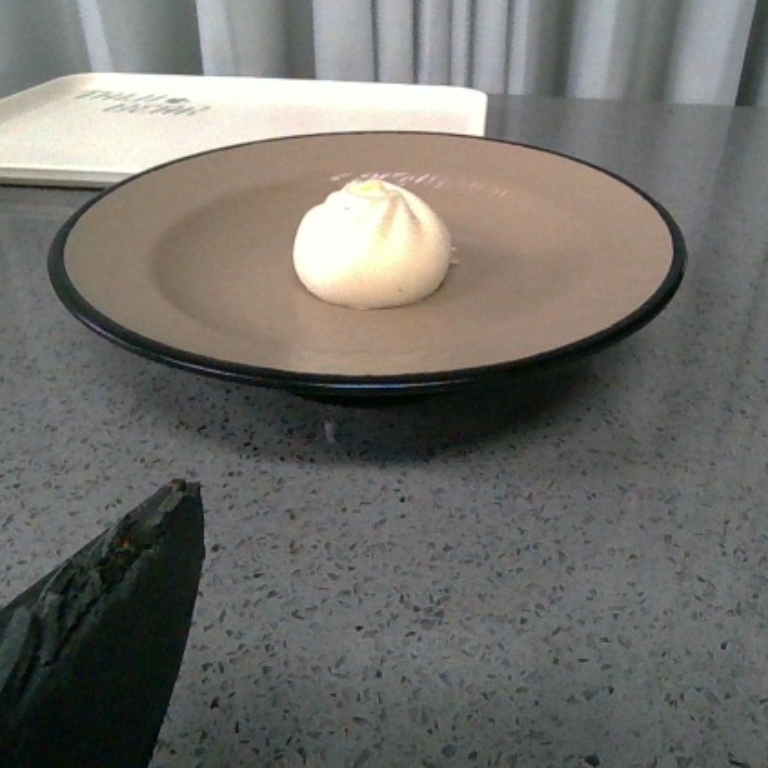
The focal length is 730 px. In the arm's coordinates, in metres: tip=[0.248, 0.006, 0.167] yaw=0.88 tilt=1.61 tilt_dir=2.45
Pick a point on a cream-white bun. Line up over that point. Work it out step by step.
Cream-white bun: at (372, 248)
Spot straight below the gripper: below the image
Gap right in the image ≈ -0.027 m
Gap up in the image ≈ 0.155 m
Image right, in the arm's axes = (cos(yaw), sin(yaw)) = (cos(0.88), sin(0.88)) = (0.637, 0.771)
Image up, in the arm's axes = (-sin(yaw), cos(yaw)) = (-0.771, 0.637)
Move = gap right · image right + gap up · image up = -0.027 · (0.637, 0.771) + 0.155 · (-0.771, 0.637) = (-0.137, 0.078) m
New position = tip + move = (0.248, 0.006) + (-0.137, 0.078) = (0.111, 0.084) m
Distance to move = √((-0.137)² + 0.078²) = 0.158 m
Lined up to begin with (within 0.02 m)? 0.158 ≥ 0.02, so no
